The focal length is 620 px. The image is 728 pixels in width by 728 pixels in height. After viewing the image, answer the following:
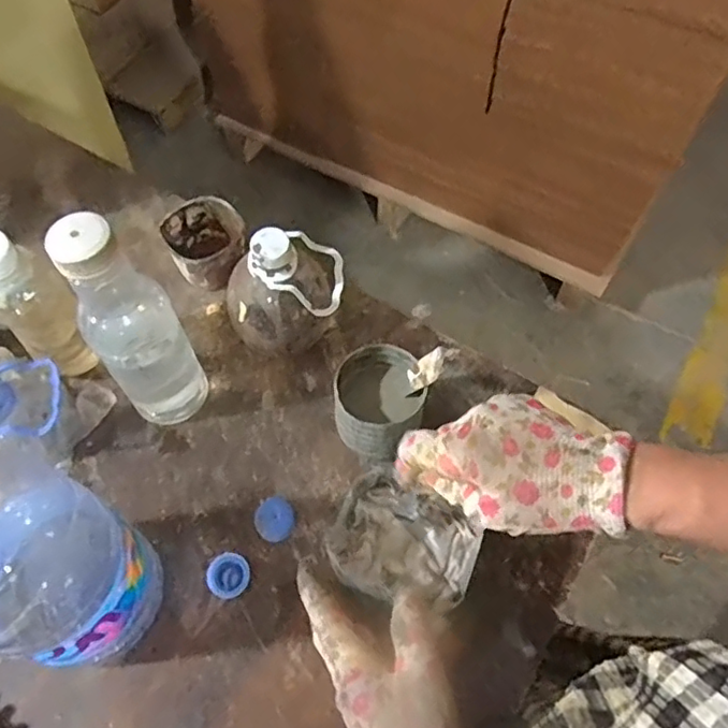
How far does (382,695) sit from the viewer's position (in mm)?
338

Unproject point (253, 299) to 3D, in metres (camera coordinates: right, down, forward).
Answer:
(-0.090, -0.053, 0.511)

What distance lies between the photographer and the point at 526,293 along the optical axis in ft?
5.116

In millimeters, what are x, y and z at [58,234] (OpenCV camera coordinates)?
(-182, -77, 372)

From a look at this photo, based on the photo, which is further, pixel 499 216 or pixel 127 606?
pixel 499 216

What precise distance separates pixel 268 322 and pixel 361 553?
7.98 inches

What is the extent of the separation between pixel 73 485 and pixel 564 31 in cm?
107.5

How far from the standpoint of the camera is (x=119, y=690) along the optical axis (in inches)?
17.25

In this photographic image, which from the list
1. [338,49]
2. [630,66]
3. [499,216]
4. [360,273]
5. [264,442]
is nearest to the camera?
[264,442]

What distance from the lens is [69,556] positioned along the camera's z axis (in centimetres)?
35.7

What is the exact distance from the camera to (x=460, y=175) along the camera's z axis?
4.787 feet

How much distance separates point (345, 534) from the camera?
17.79 inches

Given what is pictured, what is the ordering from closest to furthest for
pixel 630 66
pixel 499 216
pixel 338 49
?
pixel 630 66 < pixel 338 49 < pixel 499 216

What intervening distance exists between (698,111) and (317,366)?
2.908ft

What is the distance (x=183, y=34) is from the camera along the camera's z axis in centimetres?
188.5

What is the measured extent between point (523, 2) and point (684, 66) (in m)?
0.288

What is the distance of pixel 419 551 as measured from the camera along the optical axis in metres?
0.445

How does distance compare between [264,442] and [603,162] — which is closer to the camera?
[264,442]

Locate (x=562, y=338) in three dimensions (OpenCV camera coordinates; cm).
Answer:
(48.1, -6.1, 151.6)

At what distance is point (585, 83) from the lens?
3.657 ft

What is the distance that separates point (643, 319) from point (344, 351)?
116.4 centimetres

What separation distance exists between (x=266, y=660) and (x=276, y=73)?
4.508 feet

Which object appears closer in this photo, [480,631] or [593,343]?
[480,631]
